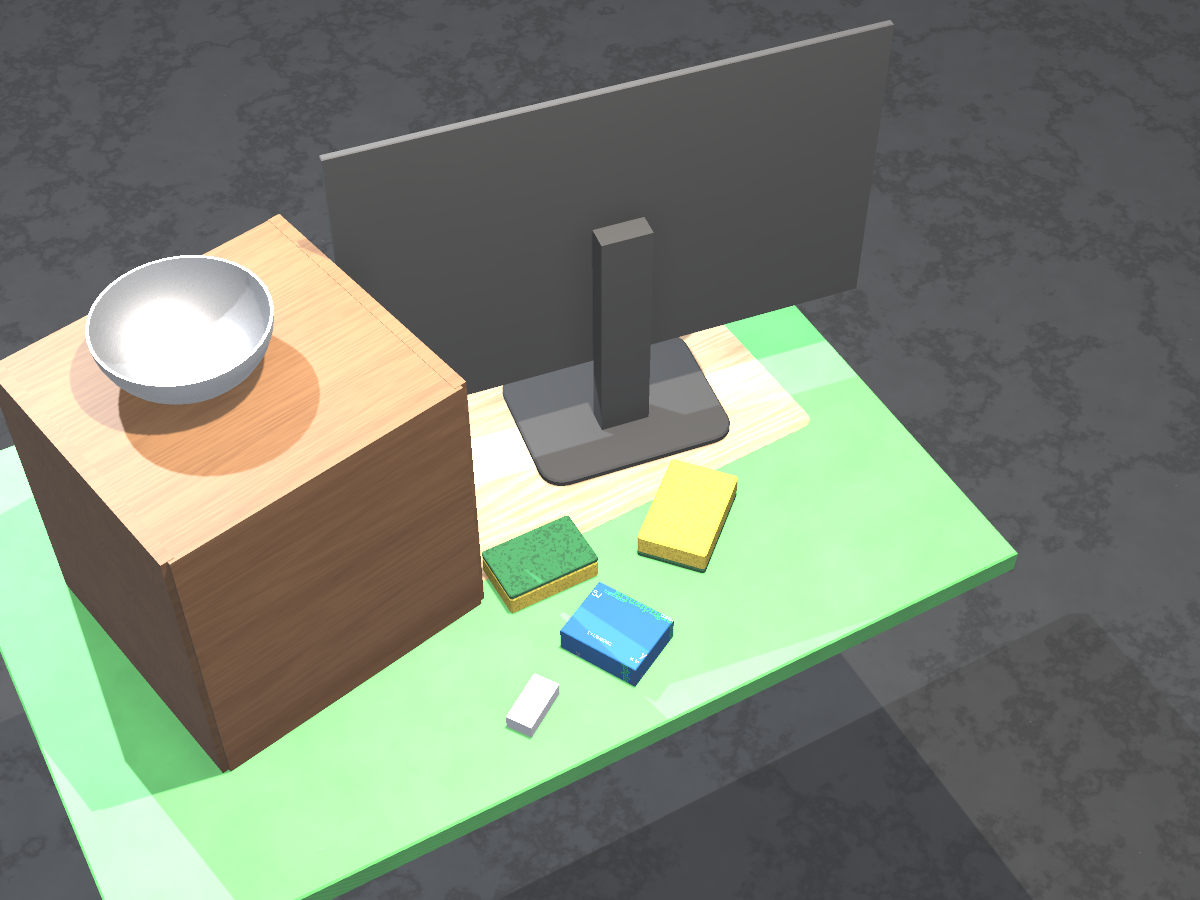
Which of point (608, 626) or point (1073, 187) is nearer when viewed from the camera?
point (608, 626)

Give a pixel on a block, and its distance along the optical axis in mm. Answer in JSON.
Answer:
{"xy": [532, 705], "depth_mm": 1734}

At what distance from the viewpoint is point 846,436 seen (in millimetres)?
1985

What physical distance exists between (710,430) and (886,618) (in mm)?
294

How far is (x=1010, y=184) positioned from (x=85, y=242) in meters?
1.829

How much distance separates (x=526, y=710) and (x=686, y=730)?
1098mm

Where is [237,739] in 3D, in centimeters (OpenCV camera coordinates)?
(-33.6, 26.8, 168.3)

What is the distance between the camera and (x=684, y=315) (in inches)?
76.05

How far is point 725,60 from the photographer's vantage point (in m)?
1.702

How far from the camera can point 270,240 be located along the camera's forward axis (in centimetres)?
172.1

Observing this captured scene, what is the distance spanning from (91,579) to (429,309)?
16.34 inches

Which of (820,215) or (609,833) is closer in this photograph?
(820,215)

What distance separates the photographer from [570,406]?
2000 mm

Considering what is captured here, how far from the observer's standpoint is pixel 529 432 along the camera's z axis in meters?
1.975

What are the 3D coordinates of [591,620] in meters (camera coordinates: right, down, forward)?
(-0.008, 0.168, 1.787)

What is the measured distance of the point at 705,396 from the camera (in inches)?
79.12

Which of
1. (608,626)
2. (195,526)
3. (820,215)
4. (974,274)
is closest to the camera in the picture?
(195,526)

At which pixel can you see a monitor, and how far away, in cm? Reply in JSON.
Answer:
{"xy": [619, 237], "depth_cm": 178.2}

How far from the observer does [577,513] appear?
1913 millimetres
